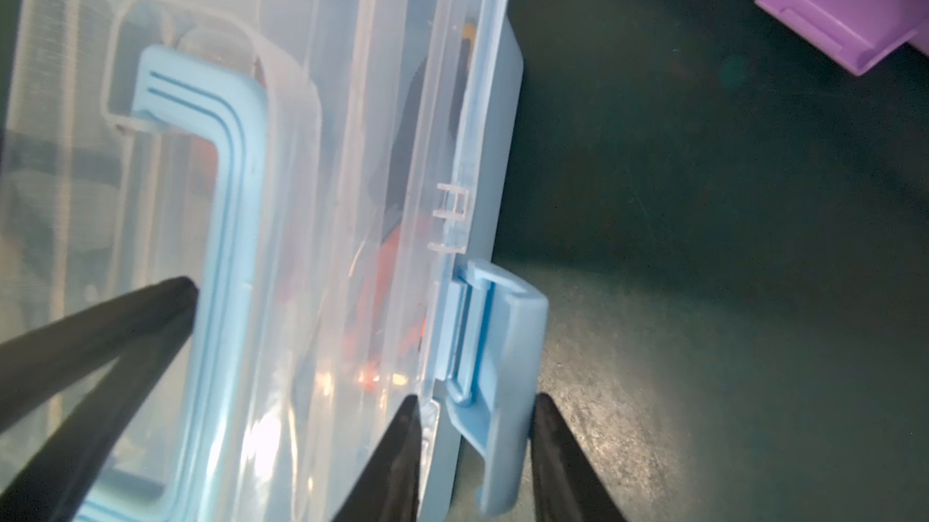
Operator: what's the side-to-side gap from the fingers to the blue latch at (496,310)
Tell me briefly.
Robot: About 9 mm to the right, I think.
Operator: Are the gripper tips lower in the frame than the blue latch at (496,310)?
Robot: Yes.
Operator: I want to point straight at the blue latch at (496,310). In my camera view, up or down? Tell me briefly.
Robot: Up, in its own frame.
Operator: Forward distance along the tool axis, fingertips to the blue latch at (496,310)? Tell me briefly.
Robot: 15 mm.
